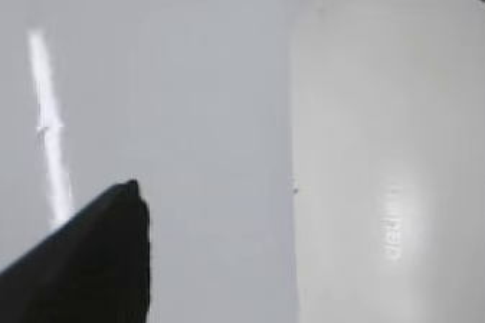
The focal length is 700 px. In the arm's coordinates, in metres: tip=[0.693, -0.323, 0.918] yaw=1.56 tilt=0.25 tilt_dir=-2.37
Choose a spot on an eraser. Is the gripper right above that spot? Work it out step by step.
Eraser: at (396, 189)
Going straight down, the gripper lands at: (390, 88)
Error right in the picture ≈ 0.002 m
Error up in the picture ≈ -0.031 m
Picture right, in the arm's axes = (cos(yaw), sin(yaw)) = (cos(1.56), sin(1.56)) = (0.011, 1.000)
Picture up, in the arm's axes = (-sin(yaw), cos(yaw)) = (-1.000, 0.011)
Move = error right * picture right + error up * picture up = 0.002 * (0.011, 1.000) + (-0.031) * (-1.000, 0.011) = (0.031, 0.002) m
New position = tip + move = (0.693, -0.323) + (0.031, 0.002) = (0.724, -0.321) m
Distance to move = sqrt(0.031^2 + 0.002^2) = 0.031 m
Lined up (within 0.02 m)? 0.031 >= 0.02, so no
